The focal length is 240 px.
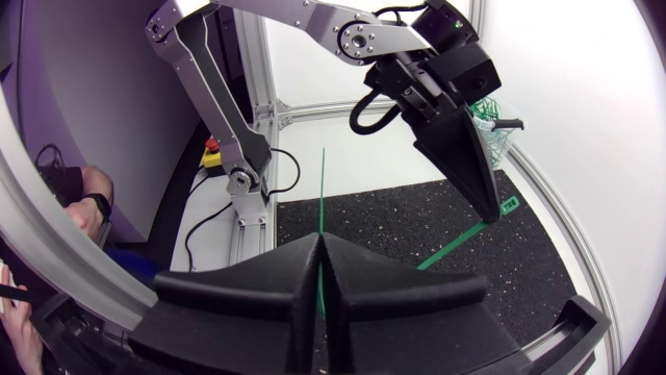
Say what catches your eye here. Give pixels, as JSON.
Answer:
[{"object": "transparent bin", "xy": [487, 124]}, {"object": "strap", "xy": [457, 242]}]

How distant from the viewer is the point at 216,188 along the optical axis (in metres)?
0.540

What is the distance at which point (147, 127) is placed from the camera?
1.335m

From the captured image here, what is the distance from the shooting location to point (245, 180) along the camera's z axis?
0.348 meters

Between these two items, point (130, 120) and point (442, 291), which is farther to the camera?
point (130, 120)

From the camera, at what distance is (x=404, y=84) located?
134 mm

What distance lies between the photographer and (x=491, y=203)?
0.131m

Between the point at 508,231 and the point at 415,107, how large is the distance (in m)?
0.424

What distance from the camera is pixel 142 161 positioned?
1270 mm

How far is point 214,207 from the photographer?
0.494 meters

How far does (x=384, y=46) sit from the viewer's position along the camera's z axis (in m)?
0.157

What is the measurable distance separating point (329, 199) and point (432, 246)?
0.734ft

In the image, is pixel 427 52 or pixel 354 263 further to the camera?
pixel 427 52

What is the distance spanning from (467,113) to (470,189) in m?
0.053

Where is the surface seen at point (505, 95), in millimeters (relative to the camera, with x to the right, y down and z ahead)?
(588, -260, 565)

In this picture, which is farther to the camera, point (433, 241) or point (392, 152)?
point (392, 152)

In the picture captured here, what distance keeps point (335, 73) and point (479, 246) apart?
618mm

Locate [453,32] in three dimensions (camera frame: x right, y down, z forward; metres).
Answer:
(0.118, -0.129, 0.162)
